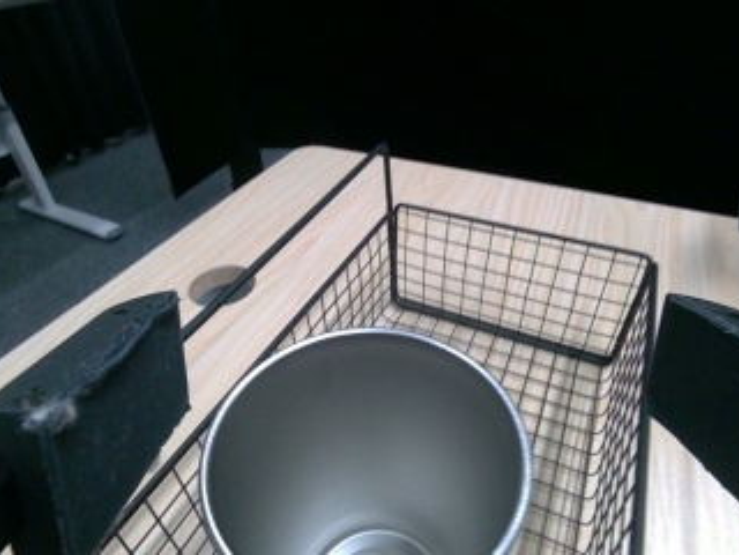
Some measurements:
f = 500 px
Q: Verify: the spot at (472, 373) has smaller depth from the camera than the steel cup at (368, 445).
A: Yes.
Q: Based on this photo, what's the distance between the steel cup at (368, 445) and the spot at (472, 373)? Reply in plain English.
A: The distance of the steel cup at (368, 445) from the spot at (472, 373) is about 59 millimeters.
Q: i need the depth for the spot at (449, 385)
Reply in plain English.
A: The spot at (449, 385) appears at a camera distance of 160 millimeters.
Q: Order the spot at (227, 61) and the spot at (444, 512) by distance to the camera: which is closest? Reply in plain English.
A: Out of the spot at (227, 61) and the spot at (444, 512), closest to the camera is the spot at (444, 512).
Q: How much distance separates the camera from the spot at (250, 163)? Reply in plain English.
A: The spot at (250, 163) sits 1600 millimeters from the camera.
Q: please estimate depth for the spot at (539, 234)
Reply in plain English.
A: Seen from the camera, the spot at (539, 234) lies at a depth of 277 millimeters.
